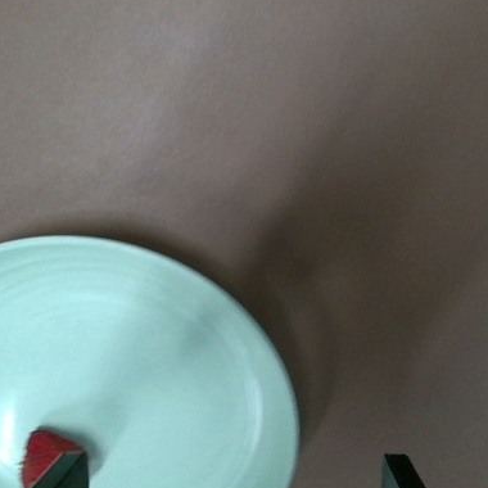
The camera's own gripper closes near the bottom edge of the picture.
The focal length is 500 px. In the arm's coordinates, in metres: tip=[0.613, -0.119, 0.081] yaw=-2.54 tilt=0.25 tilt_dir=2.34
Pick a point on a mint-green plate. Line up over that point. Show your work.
Mint-green plate: pixel (98, 340)
Spot straight below the gripper: (239, 356)
Error right in the picture ~ -0.066 m
Error up in the picture ~ 0.008 m
Picture right, in the arm's axes = (cos(yaw), sin(yaw)) = (cos(-2.54), sin(-2.54)) = (-0.824, -0.566)
Picture up, in the arm's axes = (-sin(yaw), cos(yaw)) = (0.566, -0.824)
Move = error right * picture right + error up * picture up = -0.066 * (-0.824, -0.566) + 0.008 * (0.566, -0.824) = (0.059, 0.031) m
Target = tip + move = (0.613, -0.119) + (0.059, 0.031) = (0.672, -0.088) m
Length of the move = sqrt(0.059**2 + 0.031**2) = 0.067 m
Already lined up (within 0.02 m)? 0.067 >= 0.02, so no
